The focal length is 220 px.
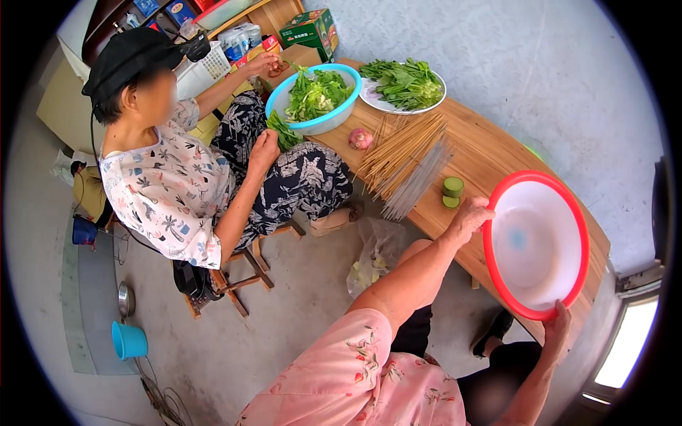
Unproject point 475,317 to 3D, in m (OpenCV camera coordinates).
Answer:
(0.543, 0.412, 0.650)

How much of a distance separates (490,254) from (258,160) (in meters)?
0.575

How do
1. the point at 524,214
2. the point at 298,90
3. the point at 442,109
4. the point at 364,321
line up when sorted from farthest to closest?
1. the point at 298,90
2. the point at 442,109
3. the point at 524,214
4. the point at 364,321

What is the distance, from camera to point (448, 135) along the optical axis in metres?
0.626

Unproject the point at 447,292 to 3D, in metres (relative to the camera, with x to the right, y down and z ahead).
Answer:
(0.430, 0.313, 0.729)

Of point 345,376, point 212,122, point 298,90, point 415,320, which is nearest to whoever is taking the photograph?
point 345,376

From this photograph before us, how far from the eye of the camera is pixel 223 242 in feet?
1.504

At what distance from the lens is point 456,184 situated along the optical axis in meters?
0.532

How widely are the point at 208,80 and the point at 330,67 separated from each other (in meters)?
0.548

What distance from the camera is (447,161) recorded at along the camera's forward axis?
596 millimetres

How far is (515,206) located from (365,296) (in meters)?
0.505

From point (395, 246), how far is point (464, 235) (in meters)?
0.383

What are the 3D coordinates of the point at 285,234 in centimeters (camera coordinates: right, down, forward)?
(-23.3, 10.6, 98.7)

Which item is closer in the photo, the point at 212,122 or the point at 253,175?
the point at 253,175

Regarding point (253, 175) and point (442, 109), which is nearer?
point (253, 175)

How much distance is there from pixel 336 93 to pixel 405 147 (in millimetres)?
343

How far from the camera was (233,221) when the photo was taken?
47.5 centimetres

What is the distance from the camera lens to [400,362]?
29.6 centimetres

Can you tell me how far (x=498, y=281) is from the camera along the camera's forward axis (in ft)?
1.132

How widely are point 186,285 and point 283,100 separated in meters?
0.841

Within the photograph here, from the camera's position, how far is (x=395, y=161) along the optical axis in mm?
631

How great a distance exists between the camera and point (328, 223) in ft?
2.865

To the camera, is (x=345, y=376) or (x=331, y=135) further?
(x=331, y=135)
